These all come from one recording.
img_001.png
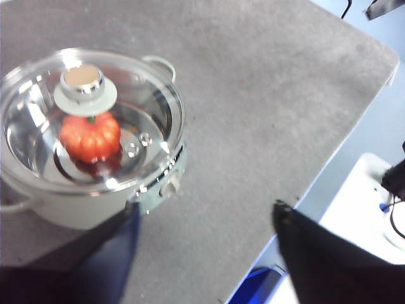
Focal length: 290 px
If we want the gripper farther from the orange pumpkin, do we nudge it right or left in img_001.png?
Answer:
Right.
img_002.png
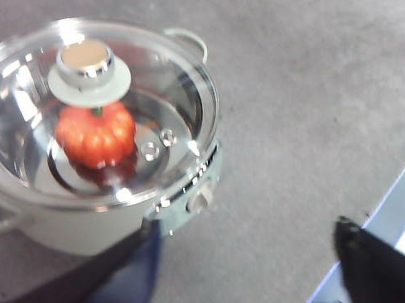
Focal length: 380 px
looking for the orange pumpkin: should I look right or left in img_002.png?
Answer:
Left.
